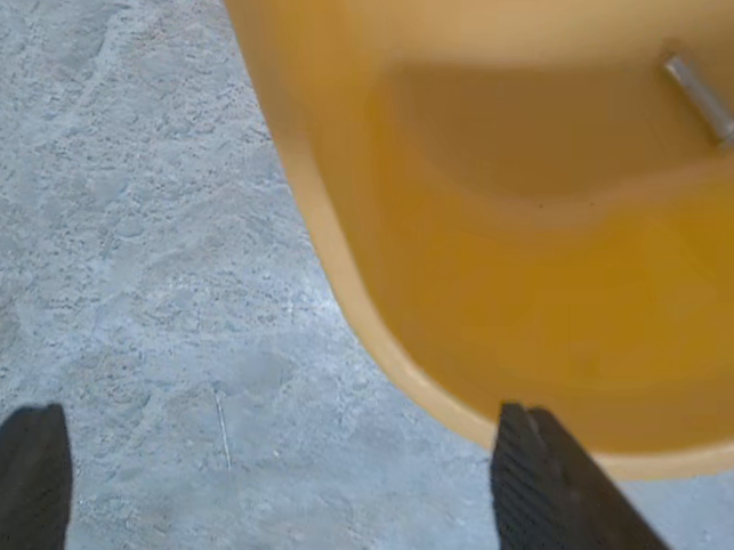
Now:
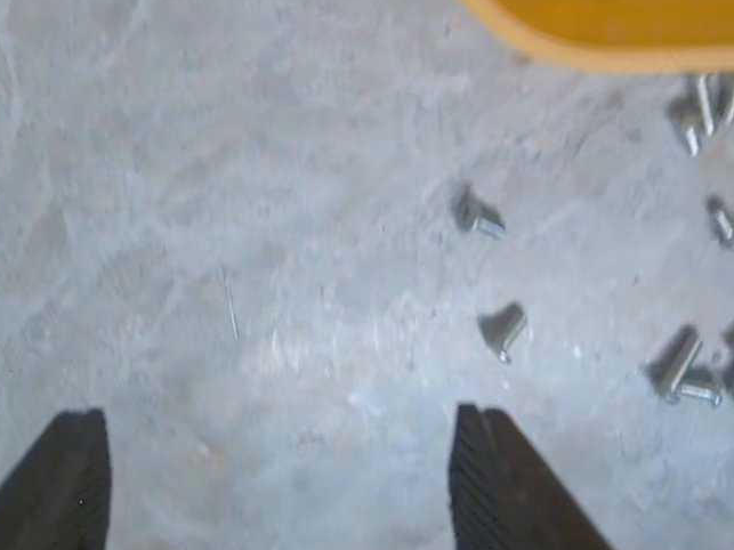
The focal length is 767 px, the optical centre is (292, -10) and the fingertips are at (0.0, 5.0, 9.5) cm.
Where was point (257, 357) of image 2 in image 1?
[256, 489]
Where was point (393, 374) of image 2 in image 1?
[428, 525]
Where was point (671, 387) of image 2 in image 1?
out of view
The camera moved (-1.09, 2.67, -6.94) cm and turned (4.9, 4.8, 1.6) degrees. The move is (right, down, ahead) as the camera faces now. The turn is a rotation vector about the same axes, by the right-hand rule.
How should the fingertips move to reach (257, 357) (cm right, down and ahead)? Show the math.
Same point in image 1: (256, 489)
Lens distortion: small
Corrected for the turn = (256, 489) rotated by (-4.9, -4.8, -1.6) degrees = (203, 594)
Shift in y = 594 - 357 = 237 px
Pixels from centre = 594 - (-10) = 604 px
Depth = (focal length * move down - pixels from centre * move ahead) / shift = (767 * 2.67 - 604 * (-6.94)) / 237 = (2047.89 - (-4191.76)) / 237 = 6239.65 / 237 = 26.3 cm
Right of the camera ≈ -1.2 cm
Down from the camera ≈ 11.7 cm
From the fingertips = (right, down, depth) - fingertips = (-1.2, 11.7, 26.3) - (0.0, 5.0, 9.5) = (-1.2, 6.7, 16.8) cm
Is that point where the fingertips would close? no
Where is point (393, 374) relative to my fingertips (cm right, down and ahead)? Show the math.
Same point in image 1: (428, 525)
Lens distortion: small
Corrected for the turn = (428, 525) rotated by (-4.9, -4.8, -1.6) degrees = (386, 618)
Shift in y = 618 - 374 = 244 px
Pixels from centre = 618 - (-10) = 628 px
Depth = (focal length * move down - pixels from centre * move ahead) / shift = (767 * 2.67 - 628 * (-6.94)) / 244 = (2047.89 - (-4358.32)) / 244 = 6406.21 / 244 = 26.3 cm
Right of the camera ≈ 3.5 cm
Down from the camera ≈ 12.3 cm
From the fingertips = (right, down, depth) - fingertips = (3.5, 12.3, 26.3) - (0.0, 5.0, 9.5) = (3.5, 7.3, 16.8) cm
Is that point where the fingertips would close? no
